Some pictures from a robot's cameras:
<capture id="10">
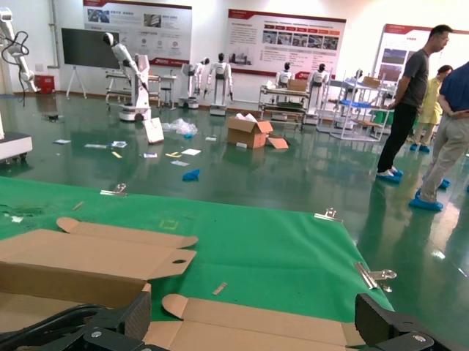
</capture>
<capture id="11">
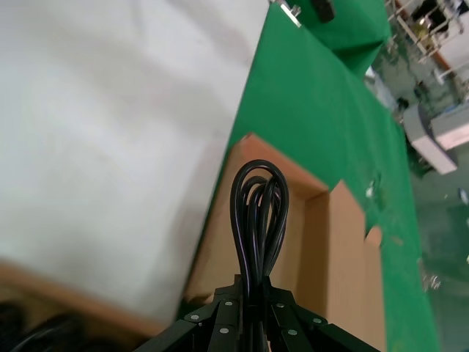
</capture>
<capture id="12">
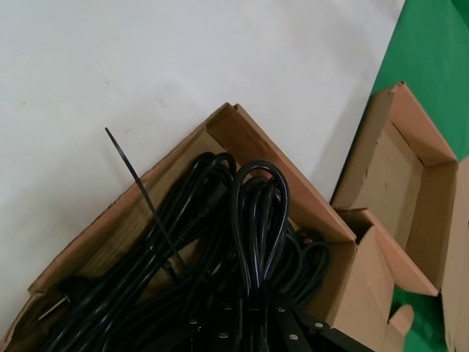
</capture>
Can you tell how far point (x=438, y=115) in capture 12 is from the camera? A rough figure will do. 0.6 m.
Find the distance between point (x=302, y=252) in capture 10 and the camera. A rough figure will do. It's roughly 0.6 m from the lens.
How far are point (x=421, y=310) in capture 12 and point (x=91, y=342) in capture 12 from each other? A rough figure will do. I'd say 0.5 m.
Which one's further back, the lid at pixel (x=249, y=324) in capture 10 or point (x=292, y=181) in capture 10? My answer is point (x=292, y=181) in capture 10.
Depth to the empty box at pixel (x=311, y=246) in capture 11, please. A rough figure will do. Somewhere near 0.5 m.
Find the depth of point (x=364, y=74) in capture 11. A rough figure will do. It's roughly 1.3 m from the lens.
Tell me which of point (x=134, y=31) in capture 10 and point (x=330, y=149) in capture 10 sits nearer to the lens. I'd say point (x=330, y=149) in capture 10.
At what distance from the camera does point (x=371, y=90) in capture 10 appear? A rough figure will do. Roughly 4.9 m from the viewpoint.
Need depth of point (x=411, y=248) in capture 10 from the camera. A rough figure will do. It's roughly 2.1 m from the lens.
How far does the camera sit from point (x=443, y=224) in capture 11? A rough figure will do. Estimated at 2.8 m.
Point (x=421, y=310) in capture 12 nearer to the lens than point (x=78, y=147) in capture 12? No.
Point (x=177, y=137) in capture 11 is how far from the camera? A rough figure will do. Around 0.4 m.
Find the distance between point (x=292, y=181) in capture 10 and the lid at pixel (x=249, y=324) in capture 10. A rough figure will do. About 2.9 m.
